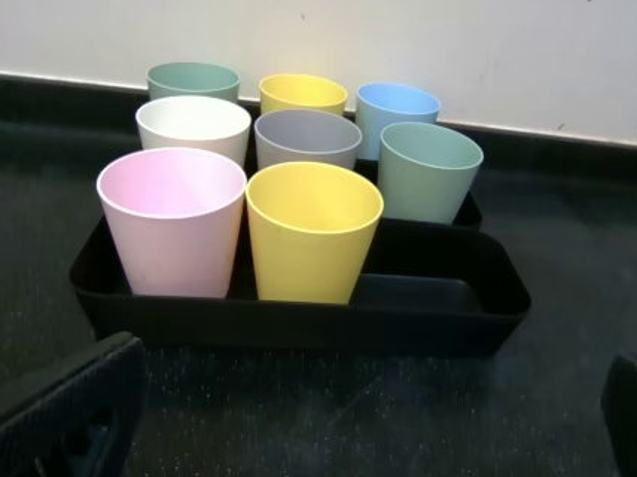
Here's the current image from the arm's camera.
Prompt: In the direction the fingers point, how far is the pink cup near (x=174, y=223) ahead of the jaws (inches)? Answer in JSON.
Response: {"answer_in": 5.2}

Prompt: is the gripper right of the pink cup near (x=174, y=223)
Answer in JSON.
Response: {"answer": true}

